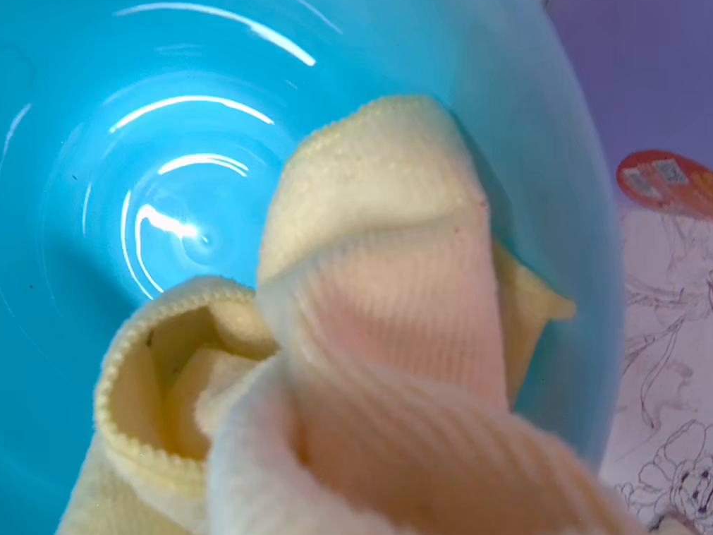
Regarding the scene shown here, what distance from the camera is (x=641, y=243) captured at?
0.365m

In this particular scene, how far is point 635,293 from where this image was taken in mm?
368

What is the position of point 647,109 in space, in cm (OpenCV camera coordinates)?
(13.8, -7.1, 24.7)

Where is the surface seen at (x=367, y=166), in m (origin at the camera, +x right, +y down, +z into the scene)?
(0.002, -0.019, 0.098)

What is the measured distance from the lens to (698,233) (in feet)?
1.239

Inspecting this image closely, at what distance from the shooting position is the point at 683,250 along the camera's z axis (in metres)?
0.376

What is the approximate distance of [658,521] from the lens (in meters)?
0.403

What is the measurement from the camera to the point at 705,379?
1.301 feet

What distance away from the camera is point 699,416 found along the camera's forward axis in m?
0.400

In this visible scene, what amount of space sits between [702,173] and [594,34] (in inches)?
3.49

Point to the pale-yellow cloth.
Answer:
[377,380]

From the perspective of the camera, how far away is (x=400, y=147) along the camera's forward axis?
9.8cm
